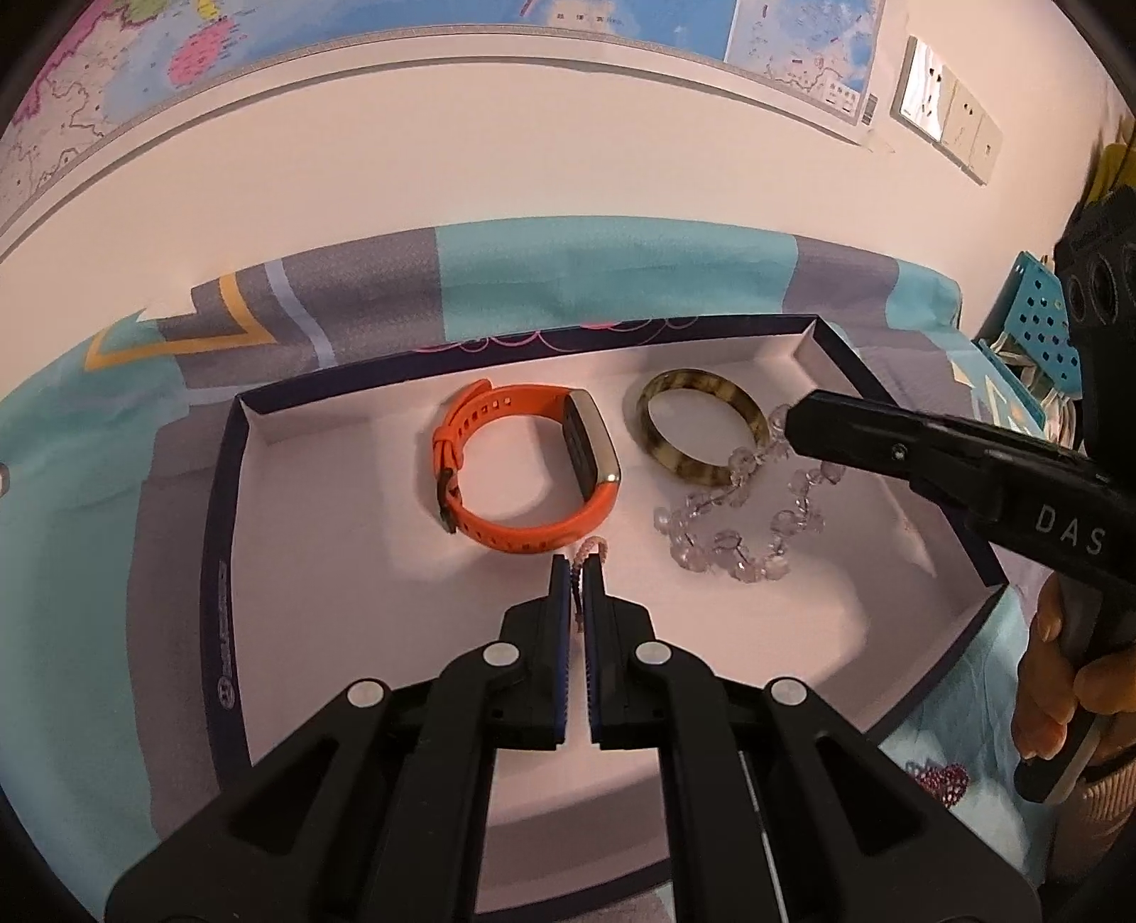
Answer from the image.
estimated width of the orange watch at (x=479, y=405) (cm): 6
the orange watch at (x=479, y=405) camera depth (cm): 16
